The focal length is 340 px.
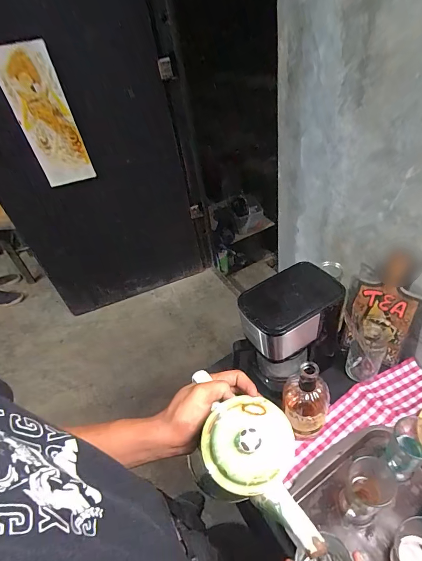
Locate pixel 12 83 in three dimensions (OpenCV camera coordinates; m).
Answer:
(-0.632, -0.626, 1.251)

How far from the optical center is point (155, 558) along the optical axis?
0.926 ft

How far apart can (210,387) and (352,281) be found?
647 mm

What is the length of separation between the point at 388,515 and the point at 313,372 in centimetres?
31.0

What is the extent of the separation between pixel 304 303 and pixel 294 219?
454mm

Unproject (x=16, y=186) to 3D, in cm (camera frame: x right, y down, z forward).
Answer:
(-80.4, -38.0, 156.5)

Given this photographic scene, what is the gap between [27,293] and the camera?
222.5 centimetres

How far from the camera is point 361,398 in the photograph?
72.8cm

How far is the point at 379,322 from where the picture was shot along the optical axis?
766 mm

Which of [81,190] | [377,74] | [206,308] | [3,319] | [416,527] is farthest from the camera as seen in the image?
[3,319]

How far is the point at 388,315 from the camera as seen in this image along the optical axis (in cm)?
74.6

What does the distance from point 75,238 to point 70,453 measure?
1752 mm

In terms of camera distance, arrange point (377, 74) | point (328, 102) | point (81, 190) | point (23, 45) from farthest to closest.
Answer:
point (81, 190) > point (23, 45) > point (328, 102) > point (377, 74)

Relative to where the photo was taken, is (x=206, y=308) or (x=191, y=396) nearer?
(x=191, y=396)

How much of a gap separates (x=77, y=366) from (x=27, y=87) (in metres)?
1.236

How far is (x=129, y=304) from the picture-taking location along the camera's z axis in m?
2.141

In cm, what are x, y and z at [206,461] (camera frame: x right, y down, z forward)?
(-0.4, 18.1, 32.2)

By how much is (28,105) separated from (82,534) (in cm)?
146.4

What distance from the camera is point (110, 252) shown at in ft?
6.731

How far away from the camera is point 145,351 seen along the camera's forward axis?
1775 millimetres

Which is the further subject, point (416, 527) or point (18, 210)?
point (18, 210)

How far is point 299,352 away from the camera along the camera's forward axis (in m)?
0.708

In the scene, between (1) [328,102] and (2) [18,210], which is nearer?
(1) [328,102]
